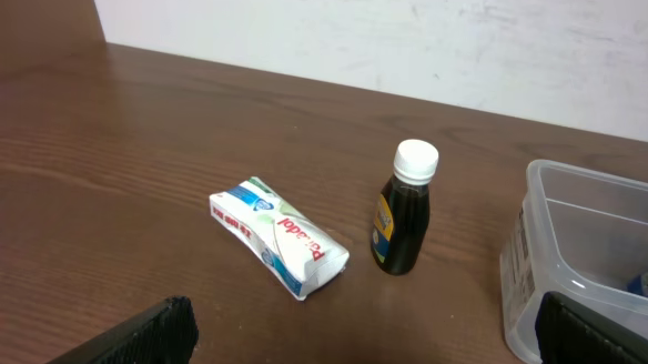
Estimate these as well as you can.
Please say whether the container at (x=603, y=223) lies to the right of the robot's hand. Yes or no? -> yes
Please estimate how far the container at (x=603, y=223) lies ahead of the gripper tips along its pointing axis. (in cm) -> 18.2
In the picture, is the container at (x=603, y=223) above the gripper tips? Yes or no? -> yes
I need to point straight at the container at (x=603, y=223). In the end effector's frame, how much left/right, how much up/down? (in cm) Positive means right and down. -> (20.4, 8.7)
